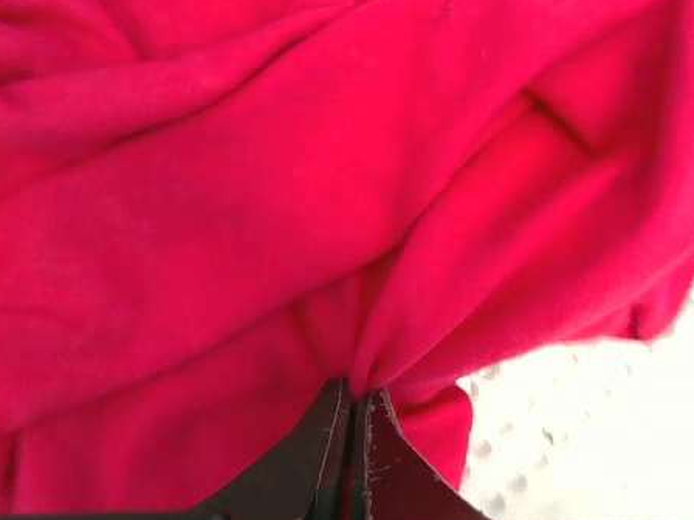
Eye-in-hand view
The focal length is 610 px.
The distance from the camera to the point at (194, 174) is 13 cm.
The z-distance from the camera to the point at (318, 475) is 9 cm.
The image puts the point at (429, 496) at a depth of 8 cm.
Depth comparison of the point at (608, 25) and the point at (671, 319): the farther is the point at (671, 319).
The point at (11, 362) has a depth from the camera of 13 cm.
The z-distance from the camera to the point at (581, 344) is 18 cm.
